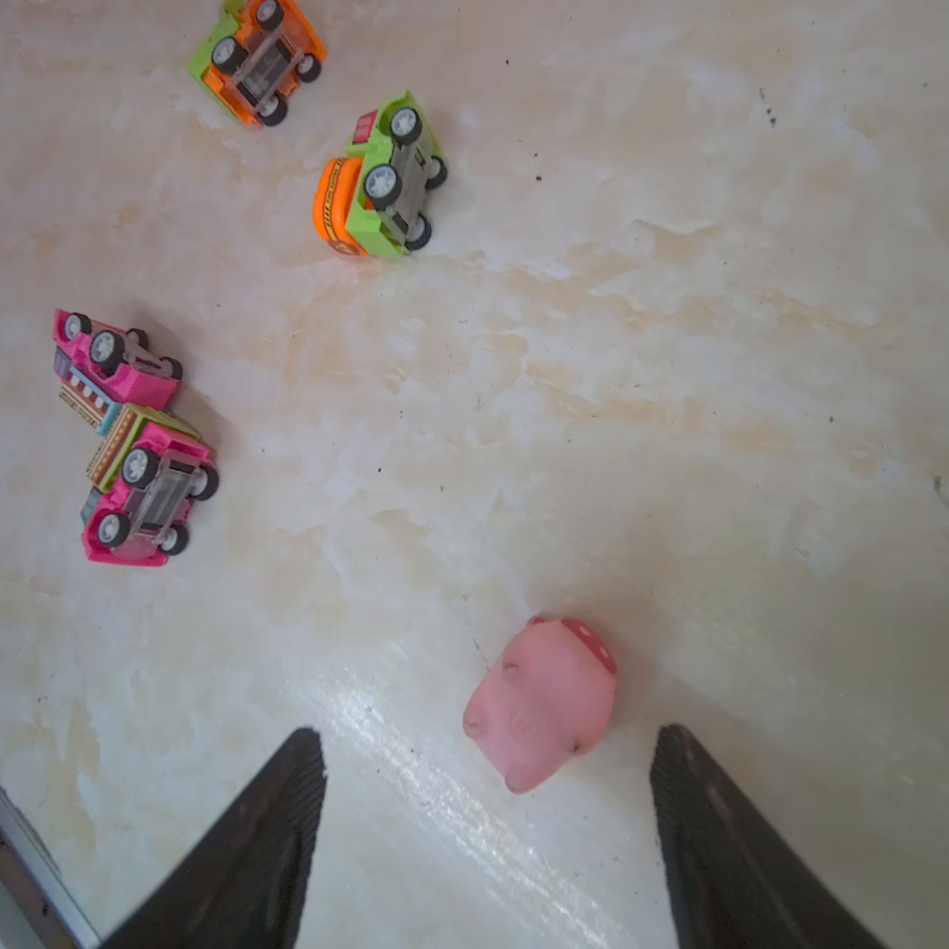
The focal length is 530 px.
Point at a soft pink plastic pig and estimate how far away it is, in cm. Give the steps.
Position in the image: (539, 706)
Opposite edges: (479, 747), (607, 649)
Size in the image = sqrt((607 - 479)**2 + (747 - 649)**2) = 161 px
True size ~ 4.2 cm
Depth = focal length * true size / size in the image = 530 * 4.2 / 161 = 13.8 cm
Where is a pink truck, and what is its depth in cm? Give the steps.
Position in the image: (107, 370)
Opposite edges: (53, 325), (151, 408)
Size in the image = sqrt((151 - 53)**2 + (408 - 325)**2) = 128 px
True size ~ 4.9 cm
Depth = focal length * true size / size in the image = 530 * 4.9 / 128 = 20.3 cm
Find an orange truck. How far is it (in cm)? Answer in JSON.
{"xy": [260, 54], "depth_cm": 21.5}
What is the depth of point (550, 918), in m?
0.150
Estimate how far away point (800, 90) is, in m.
0.175
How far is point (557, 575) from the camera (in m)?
0.167
